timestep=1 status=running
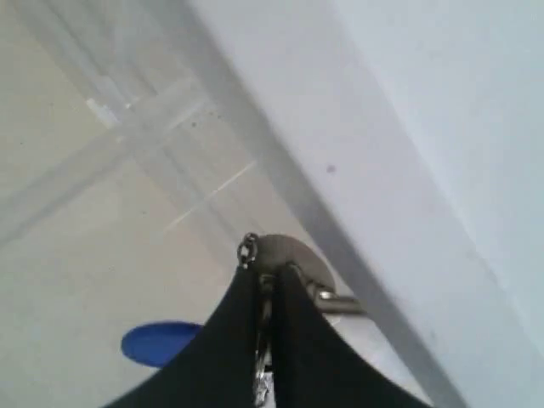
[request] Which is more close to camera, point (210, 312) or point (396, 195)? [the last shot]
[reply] point (396, 195)
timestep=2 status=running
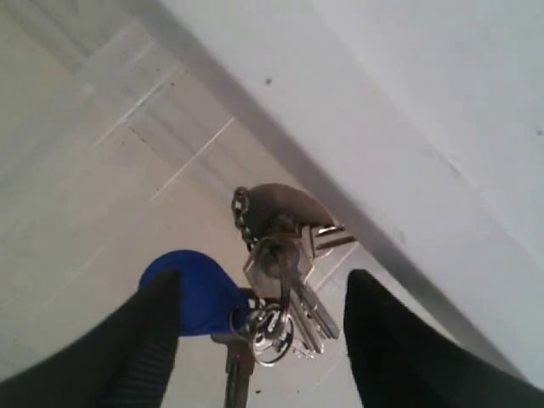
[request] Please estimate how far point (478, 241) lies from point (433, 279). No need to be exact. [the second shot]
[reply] 13 millimeters
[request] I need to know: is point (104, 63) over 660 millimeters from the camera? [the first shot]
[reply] nope
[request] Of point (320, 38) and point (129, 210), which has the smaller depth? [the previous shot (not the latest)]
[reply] point (320, 38)
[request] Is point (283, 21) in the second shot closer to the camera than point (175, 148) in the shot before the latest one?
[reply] yep
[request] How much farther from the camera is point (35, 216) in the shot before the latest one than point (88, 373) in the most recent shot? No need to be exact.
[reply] 194 millimeters
